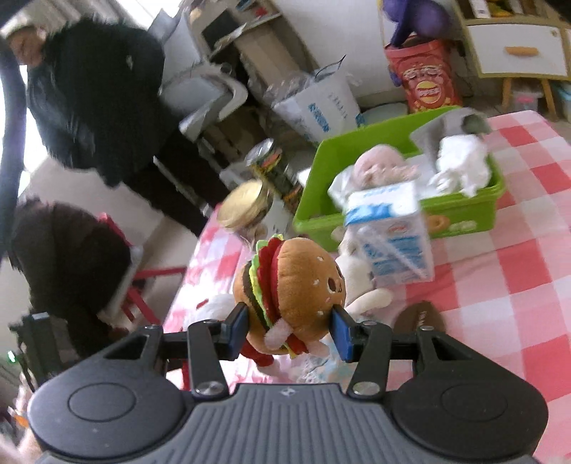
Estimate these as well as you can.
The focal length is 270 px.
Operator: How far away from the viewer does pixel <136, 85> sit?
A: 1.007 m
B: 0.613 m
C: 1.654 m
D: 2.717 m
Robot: B: 0.613 m
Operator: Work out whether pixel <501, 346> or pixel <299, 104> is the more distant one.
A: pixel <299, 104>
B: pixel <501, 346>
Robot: A: pixel <299, 104>
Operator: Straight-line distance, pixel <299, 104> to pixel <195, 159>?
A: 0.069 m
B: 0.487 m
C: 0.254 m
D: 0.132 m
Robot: B: 0.487 m
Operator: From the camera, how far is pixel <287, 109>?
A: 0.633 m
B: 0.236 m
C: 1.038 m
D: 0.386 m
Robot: C: 1.038 m
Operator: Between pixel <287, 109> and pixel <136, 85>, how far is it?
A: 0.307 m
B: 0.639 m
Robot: B: 0.639 m
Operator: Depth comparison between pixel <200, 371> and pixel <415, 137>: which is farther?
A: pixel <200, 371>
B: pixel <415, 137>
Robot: B: pixel <415, 137>
